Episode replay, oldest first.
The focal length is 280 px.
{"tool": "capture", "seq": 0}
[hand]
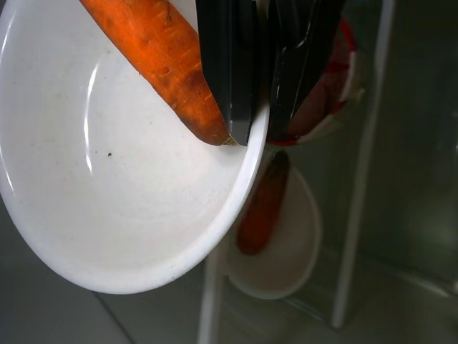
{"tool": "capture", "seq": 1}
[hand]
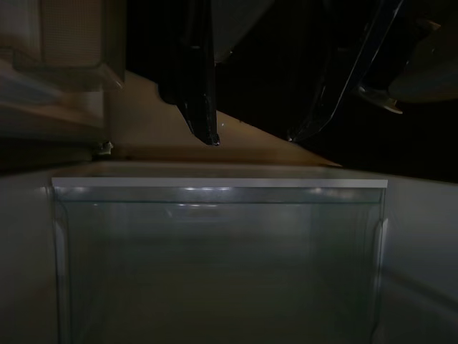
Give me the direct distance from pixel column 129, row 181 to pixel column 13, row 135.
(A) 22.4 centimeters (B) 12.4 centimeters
(B) 12.4 centimeters
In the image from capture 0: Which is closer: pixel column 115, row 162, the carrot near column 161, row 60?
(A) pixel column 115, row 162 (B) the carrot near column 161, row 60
(B) the carrot near column 161, row 60
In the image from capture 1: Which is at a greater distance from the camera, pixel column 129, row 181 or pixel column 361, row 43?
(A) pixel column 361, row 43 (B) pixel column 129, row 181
(B) pixel column 129, row 181
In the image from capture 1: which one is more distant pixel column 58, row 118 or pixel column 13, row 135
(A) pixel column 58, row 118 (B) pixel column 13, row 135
(A) pixel column 58, row 118
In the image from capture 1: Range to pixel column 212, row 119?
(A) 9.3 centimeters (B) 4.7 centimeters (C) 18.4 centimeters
(A) 9.3 centimeters
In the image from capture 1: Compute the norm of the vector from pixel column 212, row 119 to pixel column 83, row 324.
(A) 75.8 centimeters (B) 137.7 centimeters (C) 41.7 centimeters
(C) 41.7 centimeters
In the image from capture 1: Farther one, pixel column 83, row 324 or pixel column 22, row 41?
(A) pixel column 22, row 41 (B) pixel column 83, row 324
(B) pixel column 83, row 324
